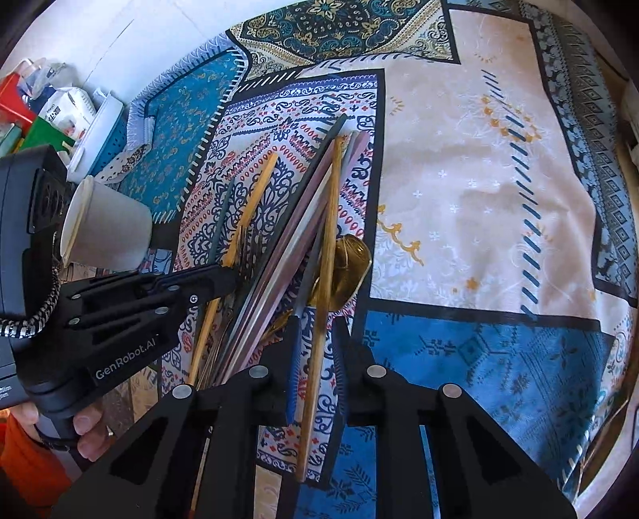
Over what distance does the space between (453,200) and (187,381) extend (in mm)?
239

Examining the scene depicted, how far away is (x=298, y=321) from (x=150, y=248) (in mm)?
204

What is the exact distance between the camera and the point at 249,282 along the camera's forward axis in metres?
0.162

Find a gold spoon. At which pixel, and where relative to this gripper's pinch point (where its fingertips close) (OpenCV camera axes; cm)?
(350, 260), offset (1.9, -3.9, 0.0)

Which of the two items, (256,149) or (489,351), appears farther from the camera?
(256,149)

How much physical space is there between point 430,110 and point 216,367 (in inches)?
9.62

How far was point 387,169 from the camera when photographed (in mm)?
143

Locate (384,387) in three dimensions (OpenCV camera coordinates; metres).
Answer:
(0.023, 0.039, 0.069)

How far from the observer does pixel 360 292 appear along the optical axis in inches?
5.41

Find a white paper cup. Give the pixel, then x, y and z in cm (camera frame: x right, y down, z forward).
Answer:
(106,230), at (-19.6, -3.2, 17.1)

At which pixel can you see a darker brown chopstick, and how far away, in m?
(326, 256), 0.132 m

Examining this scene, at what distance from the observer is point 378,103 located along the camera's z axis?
15.7 centimetres

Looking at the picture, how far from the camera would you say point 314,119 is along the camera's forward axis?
0.570 feet

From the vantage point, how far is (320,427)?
5.08 inches

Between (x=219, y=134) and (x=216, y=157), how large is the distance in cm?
3.2

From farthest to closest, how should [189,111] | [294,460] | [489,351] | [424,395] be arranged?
[189,111]
[294,460]
[489,351]
[424,395]

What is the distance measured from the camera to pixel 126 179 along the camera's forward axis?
11.63 inches

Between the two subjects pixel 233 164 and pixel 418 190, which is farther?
pixel 233 164

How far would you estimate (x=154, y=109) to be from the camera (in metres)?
0.305

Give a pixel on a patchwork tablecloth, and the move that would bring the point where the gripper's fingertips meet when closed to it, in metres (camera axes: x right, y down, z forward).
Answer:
(479, 180), offset (0.103, -0.089, -0.008)

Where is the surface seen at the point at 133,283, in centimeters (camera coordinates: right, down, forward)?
(-11.7, 1.3, 13.1)
